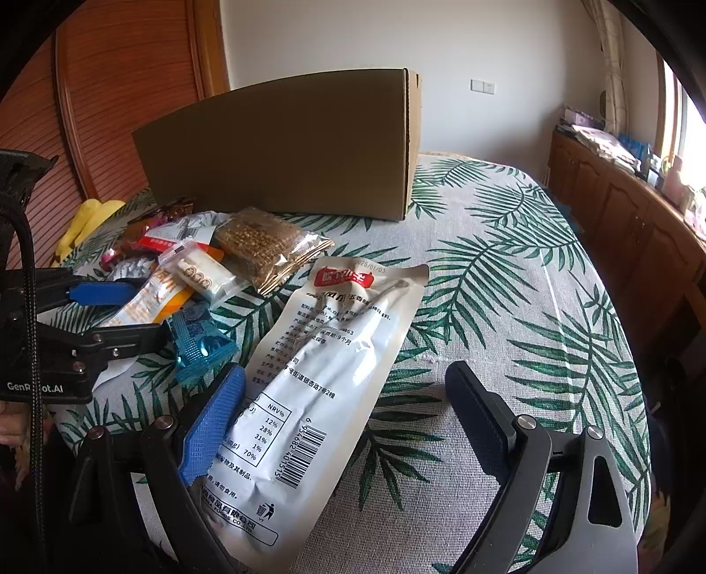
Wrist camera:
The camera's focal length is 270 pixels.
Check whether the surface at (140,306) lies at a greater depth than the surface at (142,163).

no

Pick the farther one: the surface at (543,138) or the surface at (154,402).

the surface at (543,138)

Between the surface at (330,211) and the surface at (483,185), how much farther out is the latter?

Close to 1.8 inches.

